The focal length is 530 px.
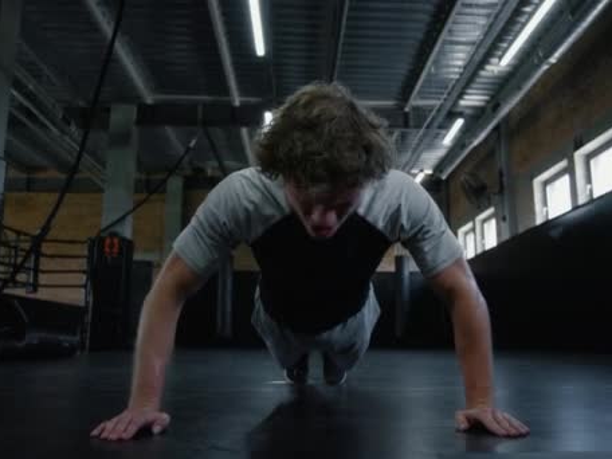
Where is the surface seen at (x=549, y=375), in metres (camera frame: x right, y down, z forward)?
(1.17, 0.70, 2.49)

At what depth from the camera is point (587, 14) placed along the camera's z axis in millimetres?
4386

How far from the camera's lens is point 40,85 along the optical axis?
710cm

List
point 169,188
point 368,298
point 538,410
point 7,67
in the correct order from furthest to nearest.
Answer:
point 169,188 > point 7,67 > point 368,298 > point 538,410

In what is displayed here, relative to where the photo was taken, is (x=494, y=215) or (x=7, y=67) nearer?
(x=7, y=67)

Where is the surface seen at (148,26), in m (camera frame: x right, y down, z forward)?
(-1.61, -2.08, 5.55)

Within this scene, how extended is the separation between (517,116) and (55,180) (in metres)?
8.77

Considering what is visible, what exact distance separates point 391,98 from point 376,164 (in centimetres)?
622

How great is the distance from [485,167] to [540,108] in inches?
76.2

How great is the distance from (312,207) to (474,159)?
8352 millimetres

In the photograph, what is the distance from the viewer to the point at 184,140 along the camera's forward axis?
9199 millimetres

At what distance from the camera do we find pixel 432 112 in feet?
22.8

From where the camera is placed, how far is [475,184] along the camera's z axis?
8.09 m

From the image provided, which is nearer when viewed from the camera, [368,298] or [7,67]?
[368,298]

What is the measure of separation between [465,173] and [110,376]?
7562 millimetres

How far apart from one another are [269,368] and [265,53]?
3803 mm

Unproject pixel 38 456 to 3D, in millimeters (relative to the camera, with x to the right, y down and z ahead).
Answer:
(-451, 385, 926)

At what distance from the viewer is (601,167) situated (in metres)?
5.40

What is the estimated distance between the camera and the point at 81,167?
32.4 feet

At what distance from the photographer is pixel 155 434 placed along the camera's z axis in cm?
109

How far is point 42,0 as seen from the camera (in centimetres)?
525

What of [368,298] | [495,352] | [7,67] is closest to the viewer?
[368,298]

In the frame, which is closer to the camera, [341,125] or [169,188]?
[341,125]
